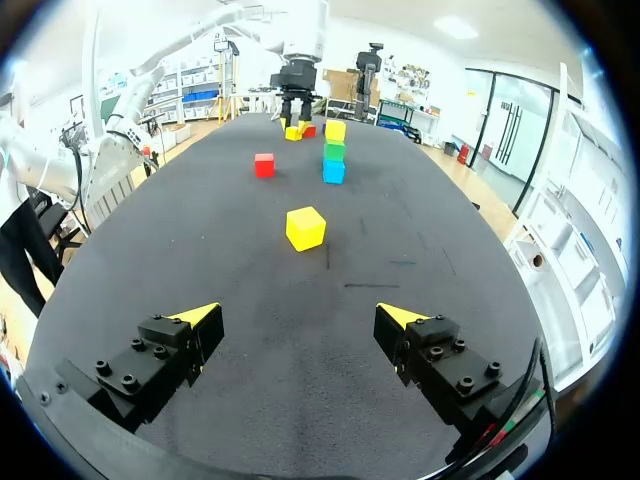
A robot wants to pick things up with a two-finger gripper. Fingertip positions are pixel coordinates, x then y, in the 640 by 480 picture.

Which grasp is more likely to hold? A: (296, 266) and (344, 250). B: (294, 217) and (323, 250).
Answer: B

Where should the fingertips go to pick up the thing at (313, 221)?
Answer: [[286, 243], [326, 231]]

